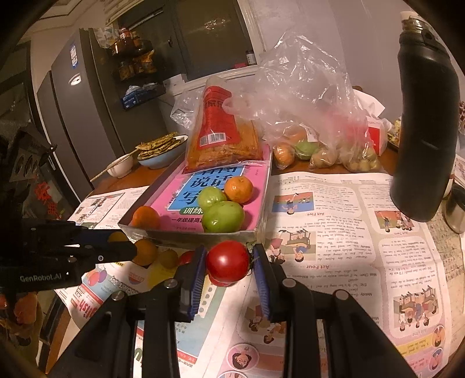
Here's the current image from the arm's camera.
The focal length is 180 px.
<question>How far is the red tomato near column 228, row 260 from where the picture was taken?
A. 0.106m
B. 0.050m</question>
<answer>A</answer>
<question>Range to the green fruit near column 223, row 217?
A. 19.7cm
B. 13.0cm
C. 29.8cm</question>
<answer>A</answer>
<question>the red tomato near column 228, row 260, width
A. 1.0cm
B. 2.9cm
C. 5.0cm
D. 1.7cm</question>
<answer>B</answer>
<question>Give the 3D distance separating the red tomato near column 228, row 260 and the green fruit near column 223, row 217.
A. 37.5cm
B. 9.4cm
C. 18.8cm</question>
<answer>B</answer>
